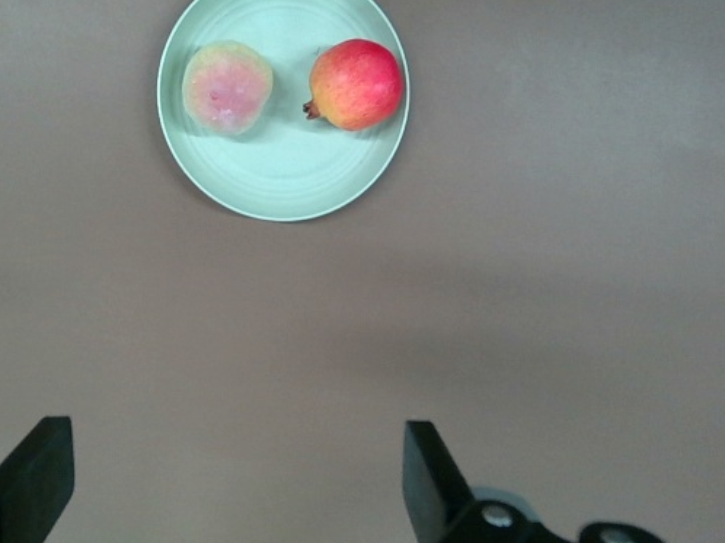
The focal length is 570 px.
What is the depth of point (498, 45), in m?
0.52
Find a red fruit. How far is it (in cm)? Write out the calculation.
Location: (355, 79)
Opposite edges: (311, 77), (403, 93)
Apparent span = √((403 − 311)² + (93 − 77)²) = 93 px
Actual span ≈ 7.8 cm
Distance = focal length × actual span ÷ apparent span = 570 × 7.8 ÷ 93 = 47.8 cm
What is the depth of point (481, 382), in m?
0.59
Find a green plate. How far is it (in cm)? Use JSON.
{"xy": [294, 168], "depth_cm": 53.7}
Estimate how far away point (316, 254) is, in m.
0.56
